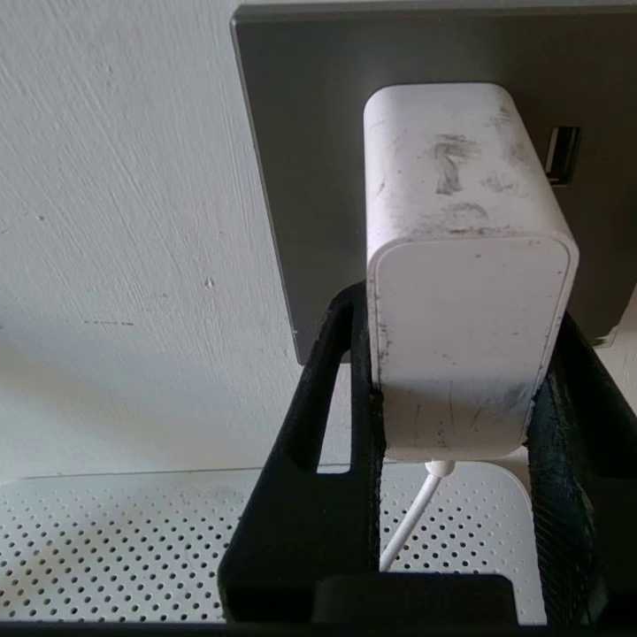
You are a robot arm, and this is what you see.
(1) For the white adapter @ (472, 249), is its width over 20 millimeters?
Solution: yes
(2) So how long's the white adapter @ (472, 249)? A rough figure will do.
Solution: 74 millimeters
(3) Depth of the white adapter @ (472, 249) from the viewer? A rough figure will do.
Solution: 83 millimeters
